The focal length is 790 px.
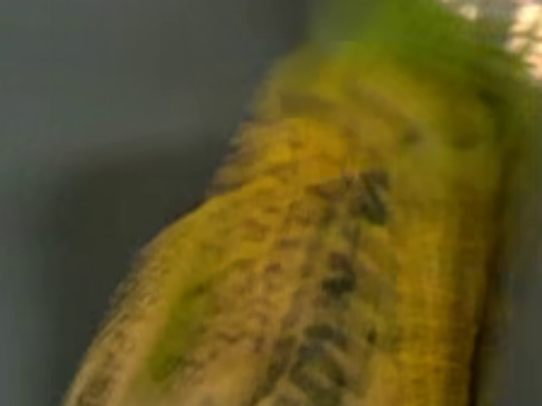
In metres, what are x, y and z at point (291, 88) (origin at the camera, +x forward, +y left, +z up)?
(0.108, -0.003, 0.015)

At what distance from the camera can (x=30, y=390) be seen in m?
0.114

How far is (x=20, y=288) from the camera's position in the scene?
0.379 ft

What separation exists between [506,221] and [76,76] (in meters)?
0.062

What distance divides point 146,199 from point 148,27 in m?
0.024

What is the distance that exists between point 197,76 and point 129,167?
0.016 meters

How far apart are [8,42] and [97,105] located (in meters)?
0.014

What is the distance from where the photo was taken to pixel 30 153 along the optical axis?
0.380ft

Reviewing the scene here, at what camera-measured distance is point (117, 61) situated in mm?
115

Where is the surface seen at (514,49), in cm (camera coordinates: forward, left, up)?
(10.1, -3.2, 2.0)

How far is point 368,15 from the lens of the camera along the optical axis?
0.348 feet

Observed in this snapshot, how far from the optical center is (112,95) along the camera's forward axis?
4.53 inches

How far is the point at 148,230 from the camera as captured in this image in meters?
0.112

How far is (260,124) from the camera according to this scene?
109 millimetres

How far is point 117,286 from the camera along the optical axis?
0.112 meters

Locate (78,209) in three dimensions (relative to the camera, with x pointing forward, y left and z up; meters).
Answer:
(0.116, 0.026, -0.001)

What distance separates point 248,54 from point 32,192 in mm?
36
